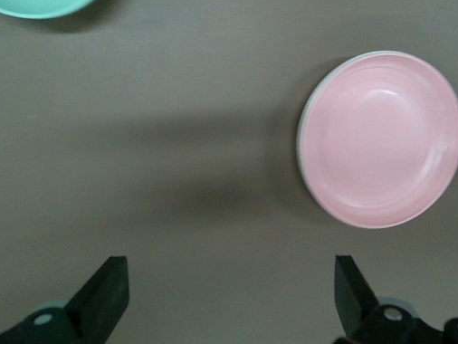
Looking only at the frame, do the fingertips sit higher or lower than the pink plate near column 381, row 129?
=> In the frame, the fingertips appear lower than the pink plate near column 381, row 129.
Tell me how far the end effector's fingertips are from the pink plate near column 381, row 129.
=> Looks like 11.7 in.
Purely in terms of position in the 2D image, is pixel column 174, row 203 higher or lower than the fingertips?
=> In the 2D image, pixel column 174, row 203 appears higher than the fingertips.
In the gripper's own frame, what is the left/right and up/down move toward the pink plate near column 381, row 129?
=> It's 6.2 in to the right and 1.7 in up.
